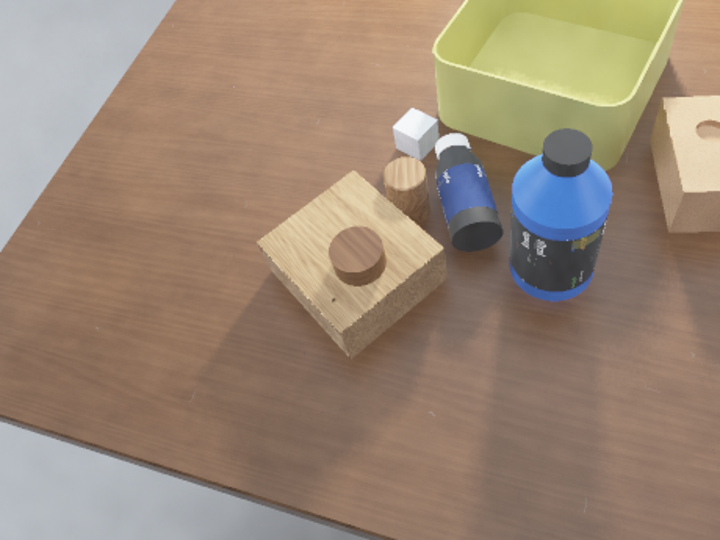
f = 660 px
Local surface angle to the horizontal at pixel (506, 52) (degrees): 0 deg
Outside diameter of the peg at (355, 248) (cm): 4.1 centimetres
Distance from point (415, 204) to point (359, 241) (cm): 7.4 centimetres
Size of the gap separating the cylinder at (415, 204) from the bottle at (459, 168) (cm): 0.9 centimetres
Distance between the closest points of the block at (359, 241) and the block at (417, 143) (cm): 6.7 centimetres
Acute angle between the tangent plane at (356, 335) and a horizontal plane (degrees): 90 deg
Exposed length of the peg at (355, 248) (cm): 2.0 centimetres
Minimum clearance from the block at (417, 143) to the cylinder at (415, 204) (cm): 4.3 centimetres
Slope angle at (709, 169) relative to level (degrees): 0 deg
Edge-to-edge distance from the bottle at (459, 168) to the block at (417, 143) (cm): 1.4 centimetres
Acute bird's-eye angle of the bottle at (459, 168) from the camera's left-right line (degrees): 83 deg
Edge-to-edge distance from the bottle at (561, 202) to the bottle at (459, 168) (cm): 0.9 centimetres
